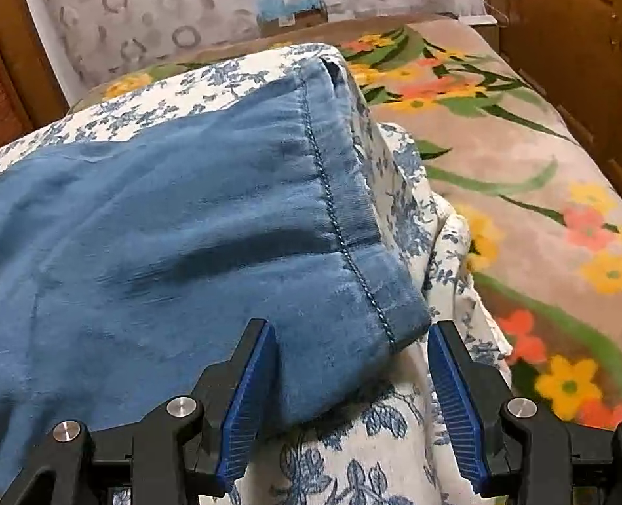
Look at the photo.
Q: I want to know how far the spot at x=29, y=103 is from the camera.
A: Approximately 120 centimeters.
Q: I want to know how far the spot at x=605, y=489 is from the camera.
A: Approximately 6 centimeters.
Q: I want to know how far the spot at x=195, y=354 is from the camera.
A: Approximately 13 centimeters.
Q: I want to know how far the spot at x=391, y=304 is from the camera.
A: Approximately 12 centimeters.
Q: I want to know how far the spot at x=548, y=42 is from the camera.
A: Approximately 120 centimeters.
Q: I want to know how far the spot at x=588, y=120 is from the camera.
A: Approximately 108 centimeters.
